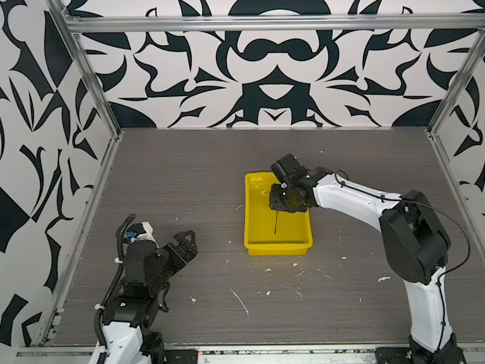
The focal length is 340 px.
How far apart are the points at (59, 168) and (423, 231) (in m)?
0.935
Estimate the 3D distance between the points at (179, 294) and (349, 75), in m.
0.839
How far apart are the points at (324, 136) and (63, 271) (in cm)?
94.6
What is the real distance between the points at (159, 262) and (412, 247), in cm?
51.0
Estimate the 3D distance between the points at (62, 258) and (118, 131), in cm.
49.6
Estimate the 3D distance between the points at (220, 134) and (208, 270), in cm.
53.1
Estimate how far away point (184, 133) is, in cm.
125.3
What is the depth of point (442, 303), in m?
0.603
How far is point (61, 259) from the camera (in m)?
0.952
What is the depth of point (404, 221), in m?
0.537
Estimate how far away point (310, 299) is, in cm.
85.6
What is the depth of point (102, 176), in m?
1.167
